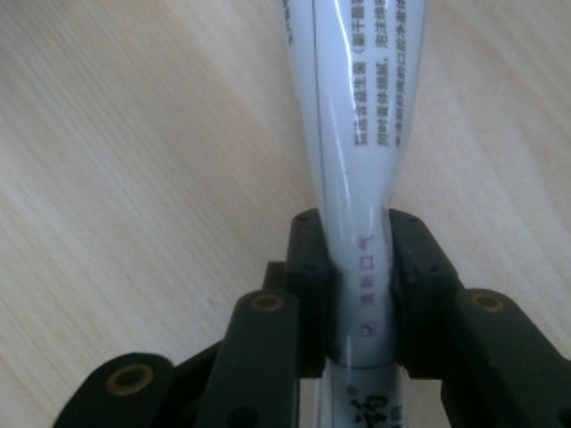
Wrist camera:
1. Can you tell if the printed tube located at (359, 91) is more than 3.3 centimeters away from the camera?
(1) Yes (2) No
1
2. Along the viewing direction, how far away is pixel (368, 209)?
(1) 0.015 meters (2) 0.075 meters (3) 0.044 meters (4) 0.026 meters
2
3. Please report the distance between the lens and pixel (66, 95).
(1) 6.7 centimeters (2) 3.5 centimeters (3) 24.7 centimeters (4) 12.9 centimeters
4
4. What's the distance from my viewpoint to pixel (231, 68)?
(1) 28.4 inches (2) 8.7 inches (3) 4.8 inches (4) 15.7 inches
3
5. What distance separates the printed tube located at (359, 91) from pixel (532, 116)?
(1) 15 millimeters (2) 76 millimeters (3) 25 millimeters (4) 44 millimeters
2
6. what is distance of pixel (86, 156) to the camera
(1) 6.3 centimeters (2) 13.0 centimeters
2
